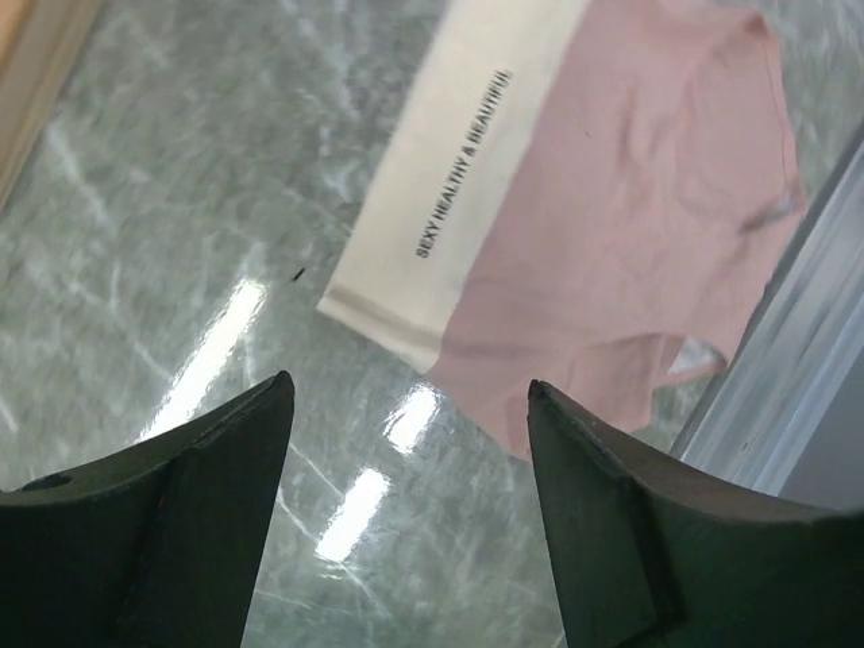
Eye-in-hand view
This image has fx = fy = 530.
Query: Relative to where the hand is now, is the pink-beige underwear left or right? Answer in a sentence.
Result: To bring the tool in line with the pink-beige underwear, nudge it right.
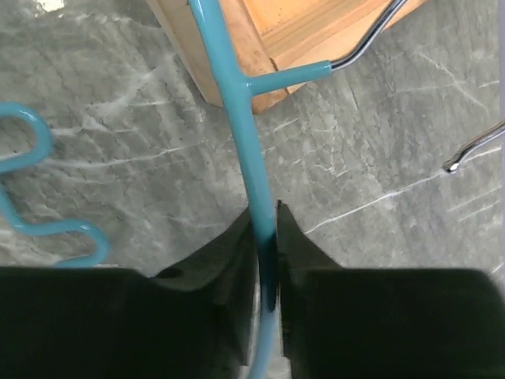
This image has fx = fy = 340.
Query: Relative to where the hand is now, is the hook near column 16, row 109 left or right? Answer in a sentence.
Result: To bring the tool in line with the hook near column 16, row 109, nudge it left.
